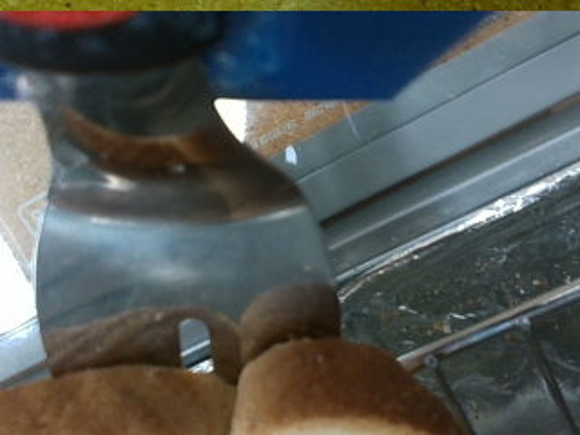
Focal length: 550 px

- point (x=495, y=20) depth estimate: 144 mm.
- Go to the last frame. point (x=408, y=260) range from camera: 147 mm.
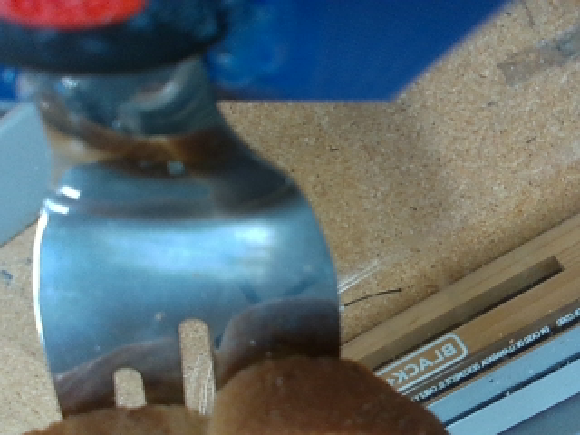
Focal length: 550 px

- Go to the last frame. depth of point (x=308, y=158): 211 mm.
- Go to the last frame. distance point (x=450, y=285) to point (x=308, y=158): 92 mm.
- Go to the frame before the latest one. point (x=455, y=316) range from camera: 175 mm.
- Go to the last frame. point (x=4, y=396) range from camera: 256 mm.
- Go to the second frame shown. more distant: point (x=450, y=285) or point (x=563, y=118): Point (x=450, y=285).
